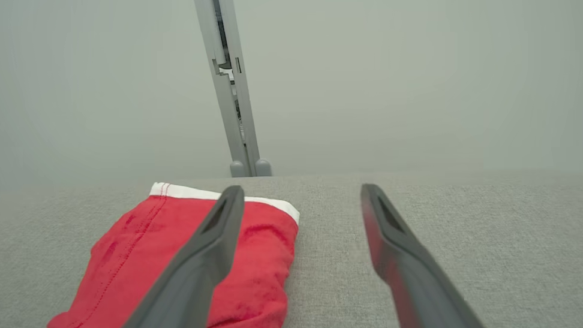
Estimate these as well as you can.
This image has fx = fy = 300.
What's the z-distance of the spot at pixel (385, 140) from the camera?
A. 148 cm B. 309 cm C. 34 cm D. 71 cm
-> D.
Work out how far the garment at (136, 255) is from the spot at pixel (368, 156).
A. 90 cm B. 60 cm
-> B.
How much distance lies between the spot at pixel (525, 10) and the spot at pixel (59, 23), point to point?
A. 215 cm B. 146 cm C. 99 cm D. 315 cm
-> C.
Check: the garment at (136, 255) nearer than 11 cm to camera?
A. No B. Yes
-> A.
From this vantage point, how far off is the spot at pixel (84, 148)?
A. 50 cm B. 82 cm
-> B.
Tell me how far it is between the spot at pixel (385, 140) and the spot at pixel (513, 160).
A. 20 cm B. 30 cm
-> B.
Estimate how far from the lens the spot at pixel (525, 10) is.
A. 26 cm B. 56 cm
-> B.
